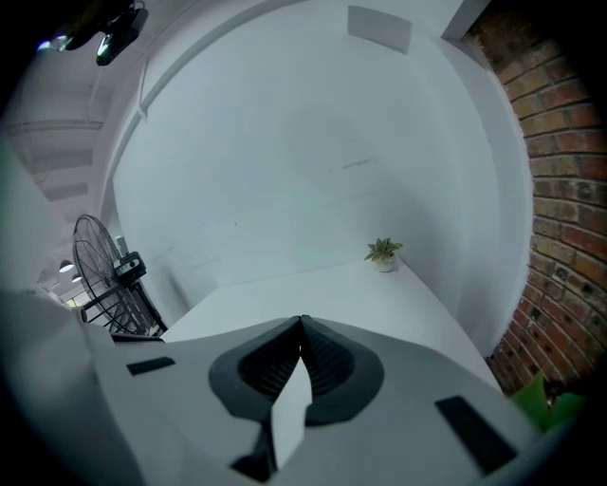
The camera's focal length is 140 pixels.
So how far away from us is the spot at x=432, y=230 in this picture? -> ~37.6 centimeters.
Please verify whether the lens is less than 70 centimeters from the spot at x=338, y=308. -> Yes.
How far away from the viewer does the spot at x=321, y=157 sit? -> ~39.5 centimeters.
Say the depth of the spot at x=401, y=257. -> ~42.2 centimeters.
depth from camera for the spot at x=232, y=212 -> ~50.9 centimeters.
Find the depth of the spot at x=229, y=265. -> ~58.4 centimeters.
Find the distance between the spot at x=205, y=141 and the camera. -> ~44.6 centimeters.
